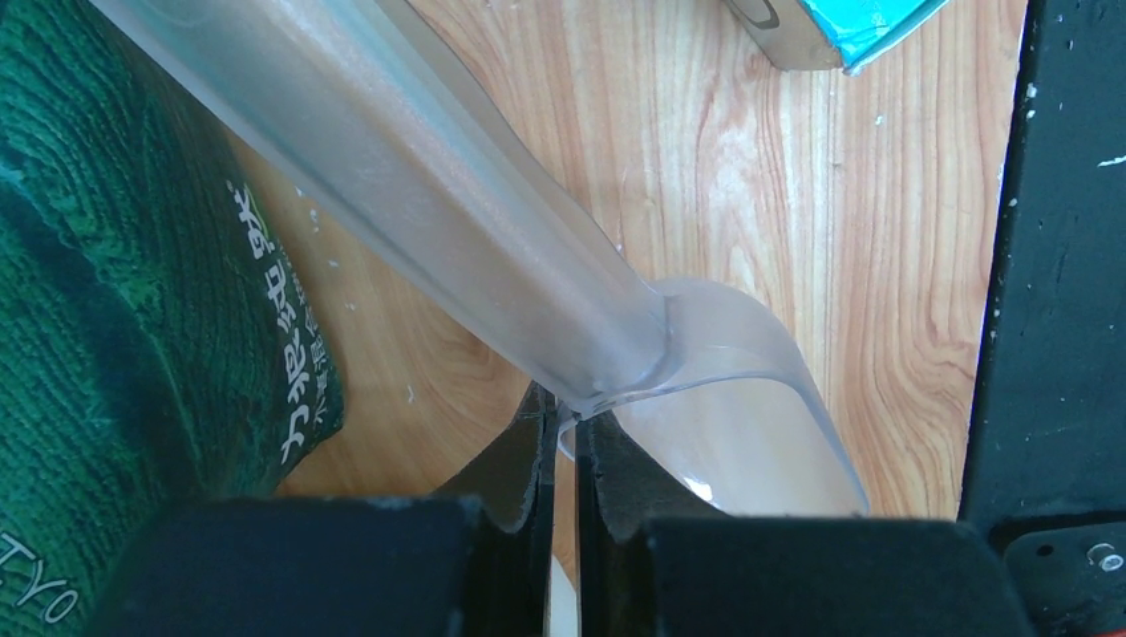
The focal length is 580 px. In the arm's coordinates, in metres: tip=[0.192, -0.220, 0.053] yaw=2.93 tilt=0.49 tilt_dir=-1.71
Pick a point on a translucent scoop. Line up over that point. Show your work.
Translucent scoop: at (333, 80)
Going straight down, the gripper lands at: (573, 320)
Offset right in the picture ≈ -0.029 m
Offset up in the picture ≈ 0.074 m
Picture right, in the arm's axes = (cos(yaw), sin(yaw)) = (cos(2.93), sin(2.93)) = (-0.978, 0.210)
Picture up, in the arm's axes = (-sin(yaw), cos(yaw)) = (-0.210, -0.978)
Move = offset right × picture right + offset up × picture up = -0.029 × (-0.978, 0.210) + 0.074 × (-0.210, -0.978) = (0.013, -0.078) m
New position = tip + move = (0.192, -0.220) + (0.013, -0.078) = (0.205, -0.298) m
Distance to move = √(0.013² + (-0.078)²) = 0.079 m
Lined up to begin with (within 0.02 m)? 0.079 ≥ 0.02, so no
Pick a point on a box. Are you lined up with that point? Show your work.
Box: at (814, 33)
Going straight down, the gripper lands at: (573, 320)
Offset right in the picture ≈ 0.050 m
Offset up in the picture ≈ 0.084 m
Picture right, in the arm's axes = (cos(yaw), sin(yaw)) = (cos(2.93), sin(2.93)) = (-0.978, 0.210)
Picture up, in the arm's axes = (-sin(yaw), cos(yaw)) = (-0.210, -0.978)
Move = offset right × picture right + offset up × picture up = 0.050 × (-0.978, 0.210) + 0.084 × (-0.210, -0.978) = (-0.067, -0.072) m
New position = tip + move = (0.192, -0.220) + (-0.067, -0.072) = (0.125, -0.292) m
Distance to move = √((-0.067)² + (-0.072)²) = 0.098 m
Lined up (within 0.02 m)? 0.098 ≥ 0.02, so no
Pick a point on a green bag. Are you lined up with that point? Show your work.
Green bag: at (170, 384)
Going straight down, the gripper lands at: (573, 320)
Offset right in the picture ≈ -0.071 m
Offset up in the picture ≈ 0.023 m, ignoring height (the point only appears below the landing spot because of the viewpoint)
Picture right, in the arm's axes = (cos(yaw), sin(yaw)) = (cos(2.93), sin(2.93)) = (-0.978, 0.210)
Picture up, in the arm's axes = (-sin(yaw), cos(yaw)) = (-0.210, -0.978)
Move = offset right × picture right + offset up × picture up = -0.071 × (-0.978, 0.210) + 0.023 × (-0.210, -0.978) = (0.065, -0.037) m
New position = tip + move = (0.192, -0.220) + (0.065, -0.037) = (0.257, -0.257) m
Distance to move = √(0.065² + (-0.037)²) = 0.075 m
Lined up (within 0.02 m)? 0.075 ≥ 0.02, so no
